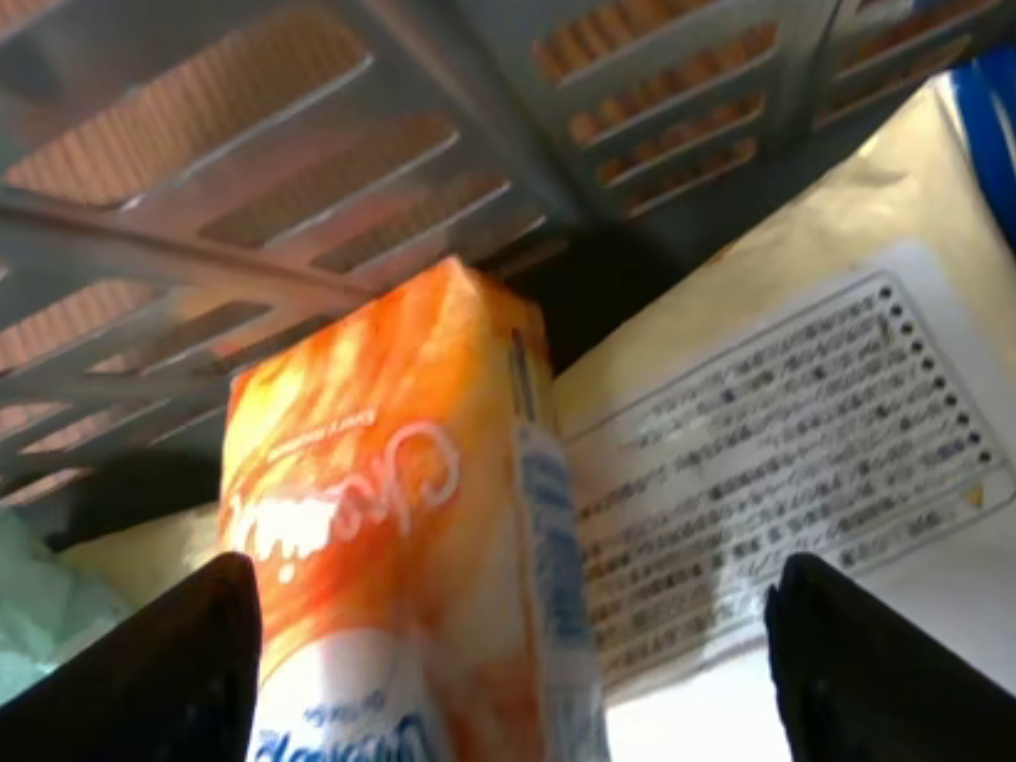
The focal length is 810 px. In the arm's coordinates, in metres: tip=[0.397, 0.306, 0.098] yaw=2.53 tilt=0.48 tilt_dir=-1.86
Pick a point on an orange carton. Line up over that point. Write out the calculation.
Orange carton: at (367, 493)
Spot straight below the gripper: (502, 596)
Error right in the image ~ -0.020 m
Error up in the image ~ 0.011 m
Image right, in the arm's axes = (cos(yaw), sin(yaw)) = (cos(2.53), sin(2.53)) = (-0.819, 0.574)
Image up, in the arm's axes = (-sin(yaw), cos(yaw)) = (-0.574, -0.819)
Move = error right * image right + error up * image up = -0.020 * (-0.819, 0.574) + 0.011 * (-0.574, -0.819) = (0.010, -0.020) m
Goal = tip + move = (0.397, 0.306) + (0.010, -0.020) = (0.407, 0.286) m
Length of the move = sqrt(0.010**2 + (-0.020)**2) = 0.022 m
Lined up to begin with (within 0.02 m)? 0.022 >= 0.02, so no
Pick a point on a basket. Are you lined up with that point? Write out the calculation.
Basket: at (332, 45)
Spot straight below the gripper: (502, 596)
Error right in the image ~ -0.004 m
Error up in the image ~ 0.053 m
Image right, in the arm's axes = (cos(yaw), sin(yaw)) = (cos(2.53), sin(2.53)) = (-0.819, 0.574)
Image up, in the arm's axes = (-sin(yaw), cos(yaw)) = (-0.574, -0.819)
Move = error right * image right + error up * image up = -0.004 * (-0.819, 0.574) + 0.053 * (-0.574, -0.819) = (-0.027, -0.046) m
Goal = tip + move = (0.397, 0.306) + (-0.027, -0.046) = (0.370, 0.260) m
Length of the move = sqrt((-0.027)**2 + (-0.046)**2) = 0.053 m
Lined up (within 0.02 m)? 0.053 >= 0.02, so no
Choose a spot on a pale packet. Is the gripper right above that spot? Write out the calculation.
Pale packet: at (824, 466)
Spot straight below the gripper: (502, 596)
Error right in the image ~ 0.041 m
Error up in the image ~ 0.014 m
Image right, in the arm's axes = (cos(yaw), sin(yaw)) = (cos(2.53), sin(2.53)) = (-0.819, 0.574)
Image up, in the arm's axes = (-sin(yaw), cos(yaw)) = (-0.574, -0.819)
Move = error right * image right + error up * image up = 0.041 * (-0.819, 0.574) + 0.014 * (-0.574, -0.819) = (-0.042, 0.012) m
Goal = tip + move = (0.397, 0.306) + (-0.042, 0.012) = (0.355, 0.318) m
Length of the move = sqrt((-0.042)**2 + 0.012**2) = 0.044 m
Lined up (within 0.02 m)? 0.044 >= 0.02, so no
